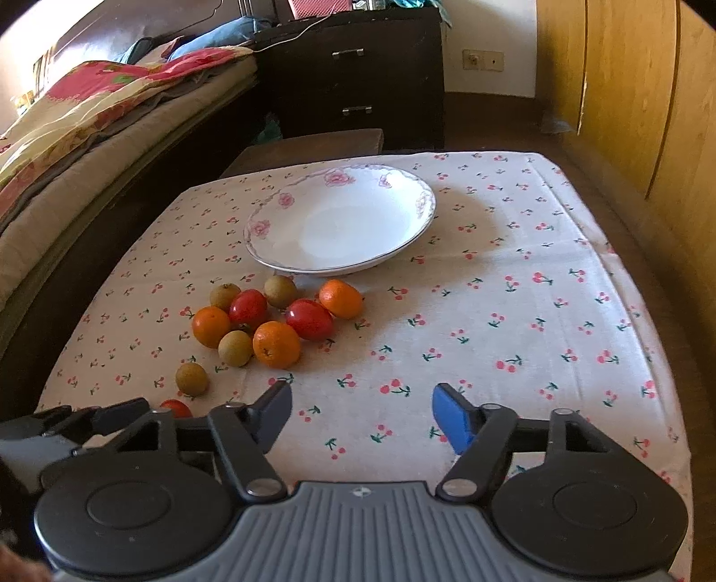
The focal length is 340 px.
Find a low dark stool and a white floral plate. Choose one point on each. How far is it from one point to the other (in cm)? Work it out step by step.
Low dark stool: at (313, 143), depth ~ 52.3 cm
White floral plate: at (403, 188), depth ~ 33.1 cm
Offset in the image plane ~ 20.4 cm
Depth offset = 52.3 - 33.1 = 19.2 cm
Total distance = sqrt(offset in the image plane**2 + depth offset**2) = sqrt(20.4**2 + 19.2**2) = 28.0 cm
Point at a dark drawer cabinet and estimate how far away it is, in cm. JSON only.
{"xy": [358, 76], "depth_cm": 80.0}
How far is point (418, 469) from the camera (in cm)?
17.7
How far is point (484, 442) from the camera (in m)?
0.07
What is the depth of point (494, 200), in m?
0.33
